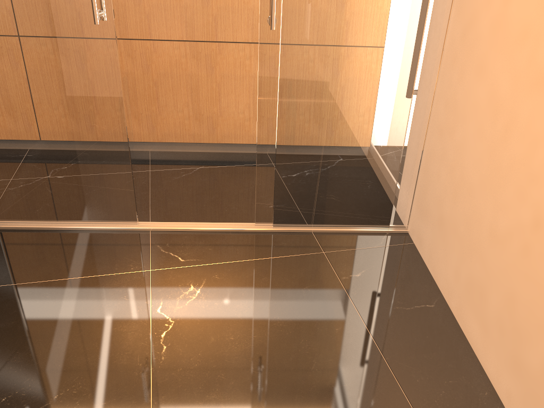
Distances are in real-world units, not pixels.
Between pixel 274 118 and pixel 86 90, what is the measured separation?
104 centimetres

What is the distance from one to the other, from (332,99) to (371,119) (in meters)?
0.26

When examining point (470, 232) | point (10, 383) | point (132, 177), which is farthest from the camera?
point (132, 177)

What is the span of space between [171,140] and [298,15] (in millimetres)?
1922

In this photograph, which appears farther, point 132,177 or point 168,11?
point 168,11

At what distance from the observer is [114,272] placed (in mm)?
2556

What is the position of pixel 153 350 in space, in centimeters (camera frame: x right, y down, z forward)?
(-52, 64, 208)

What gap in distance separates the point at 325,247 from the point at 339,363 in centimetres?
91

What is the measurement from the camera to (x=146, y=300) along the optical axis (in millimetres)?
2364

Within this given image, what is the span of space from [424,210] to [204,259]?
1.31 meters

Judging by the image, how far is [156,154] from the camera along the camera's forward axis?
4013 mm

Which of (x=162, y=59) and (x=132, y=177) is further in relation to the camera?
(x=162, y=59)

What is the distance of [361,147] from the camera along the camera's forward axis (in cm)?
275

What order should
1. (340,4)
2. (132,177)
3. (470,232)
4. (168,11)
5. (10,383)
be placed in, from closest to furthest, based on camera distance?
(10,383)
(470,232)
(340,4)
(132,177)
(168,11)

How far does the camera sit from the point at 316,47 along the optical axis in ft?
8.09

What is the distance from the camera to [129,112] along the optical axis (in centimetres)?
386

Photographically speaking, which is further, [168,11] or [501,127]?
[168,11]

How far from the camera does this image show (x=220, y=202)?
130 inches

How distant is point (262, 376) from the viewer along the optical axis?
197 cm

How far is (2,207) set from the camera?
2.87 metres

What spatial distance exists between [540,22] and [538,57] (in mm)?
121

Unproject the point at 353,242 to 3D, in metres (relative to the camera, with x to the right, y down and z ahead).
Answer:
(0.50, 0.24, 2.91)

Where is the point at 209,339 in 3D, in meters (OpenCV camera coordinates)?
(-0.28, 0.62, 2.15)
